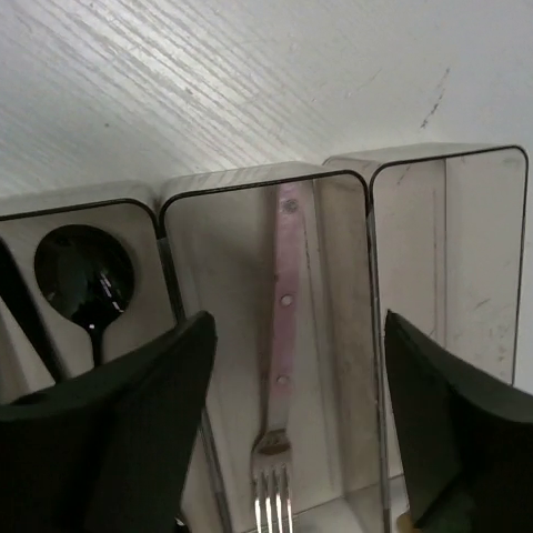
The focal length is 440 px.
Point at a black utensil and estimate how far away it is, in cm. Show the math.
Location: (83, 265)
Edge pixels: (58, 311), (129, 258)
Size in pixels = sqrt((129 - 58)^2 + (311 - 258)^2) = 89 px
Actual size: about 3.8 cm
Distance = focal length * actual size / size in pixels = 440 * 3.8 / 89 = 18.8 cm
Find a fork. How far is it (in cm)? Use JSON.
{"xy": [270, 452], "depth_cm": 26.1}
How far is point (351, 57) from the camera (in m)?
0.208
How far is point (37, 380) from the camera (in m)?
0.204
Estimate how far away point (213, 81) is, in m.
0.191
